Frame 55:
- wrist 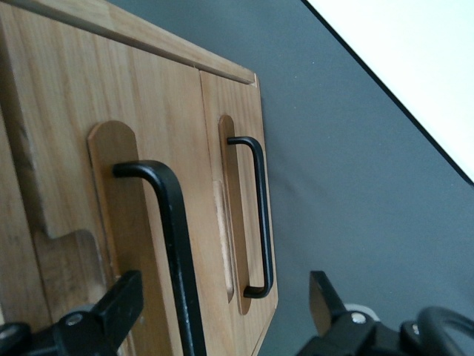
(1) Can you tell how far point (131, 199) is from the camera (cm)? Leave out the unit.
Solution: 15.2
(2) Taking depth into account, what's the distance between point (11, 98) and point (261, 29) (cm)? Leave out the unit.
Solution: 33.5
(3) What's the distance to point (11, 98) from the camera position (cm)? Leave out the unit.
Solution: 10.4
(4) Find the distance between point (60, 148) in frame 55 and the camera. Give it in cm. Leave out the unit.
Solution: 12.0
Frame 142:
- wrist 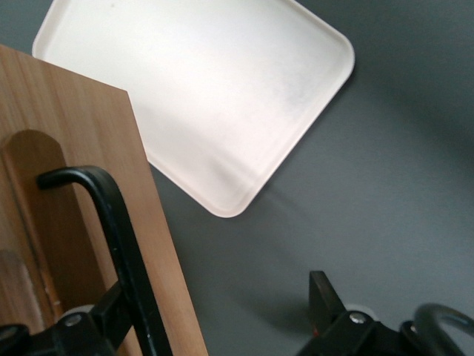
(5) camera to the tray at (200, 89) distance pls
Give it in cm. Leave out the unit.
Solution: 37.3
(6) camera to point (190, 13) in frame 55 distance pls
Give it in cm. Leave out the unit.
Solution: 40.4
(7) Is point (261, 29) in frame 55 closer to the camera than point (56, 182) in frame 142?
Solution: No.
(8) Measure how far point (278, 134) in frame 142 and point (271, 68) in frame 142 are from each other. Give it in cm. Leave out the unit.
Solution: 8.2
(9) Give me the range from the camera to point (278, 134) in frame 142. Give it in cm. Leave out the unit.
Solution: 36.2
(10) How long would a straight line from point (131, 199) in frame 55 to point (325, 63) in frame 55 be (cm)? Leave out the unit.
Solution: 30.2
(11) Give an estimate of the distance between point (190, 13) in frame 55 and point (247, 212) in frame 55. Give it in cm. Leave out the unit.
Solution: 29.6
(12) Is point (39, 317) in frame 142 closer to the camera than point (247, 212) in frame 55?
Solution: Yes.
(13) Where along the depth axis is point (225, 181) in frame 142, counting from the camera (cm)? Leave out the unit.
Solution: 38.3
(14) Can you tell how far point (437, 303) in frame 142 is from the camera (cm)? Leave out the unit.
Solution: 35.4
